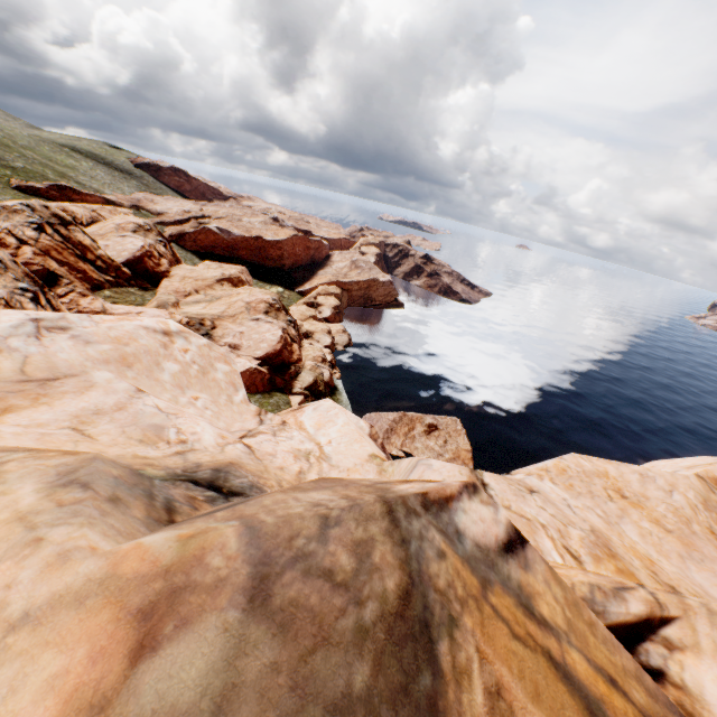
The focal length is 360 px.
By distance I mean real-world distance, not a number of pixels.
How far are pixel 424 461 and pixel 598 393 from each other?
74.3 metres

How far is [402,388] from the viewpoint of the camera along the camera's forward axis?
55.4m

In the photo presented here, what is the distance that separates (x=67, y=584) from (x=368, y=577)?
8.90 feet

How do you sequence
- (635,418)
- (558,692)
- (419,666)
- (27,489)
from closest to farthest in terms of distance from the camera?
(419,666) → (558,692) → (27,489) → (635,418)

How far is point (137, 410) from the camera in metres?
10.2

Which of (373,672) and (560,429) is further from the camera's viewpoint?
(560,429)

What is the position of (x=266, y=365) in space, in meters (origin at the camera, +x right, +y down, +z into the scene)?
(-11.09, 0.87, 43.00)

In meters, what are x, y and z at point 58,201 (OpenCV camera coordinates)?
(-50.55, -26.55, 60.47)

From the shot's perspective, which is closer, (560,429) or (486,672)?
(486,672)

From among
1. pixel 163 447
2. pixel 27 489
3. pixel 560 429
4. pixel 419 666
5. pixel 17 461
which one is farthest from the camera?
pixel 560 429

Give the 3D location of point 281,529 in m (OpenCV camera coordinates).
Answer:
(-0.84, 1.87, 3.93)

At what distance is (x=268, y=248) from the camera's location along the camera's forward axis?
79.1 meters

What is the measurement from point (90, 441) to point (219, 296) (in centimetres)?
4706

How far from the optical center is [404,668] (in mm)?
2979

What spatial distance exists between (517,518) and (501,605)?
6.14 metres

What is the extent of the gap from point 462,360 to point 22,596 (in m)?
70.8

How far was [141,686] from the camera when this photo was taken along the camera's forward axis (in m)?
2.61

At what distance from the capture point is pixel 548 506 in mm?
10547

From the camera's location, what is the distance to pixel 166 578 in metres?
3.32

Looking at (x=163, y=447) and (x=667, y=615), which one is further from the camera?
(x=163, y=447)

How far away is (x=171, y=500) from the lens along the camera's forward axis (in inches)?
235

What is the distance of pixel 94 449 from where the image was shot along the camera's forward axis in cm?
800

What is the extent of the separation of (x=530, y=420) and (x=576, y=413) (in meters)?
11.6
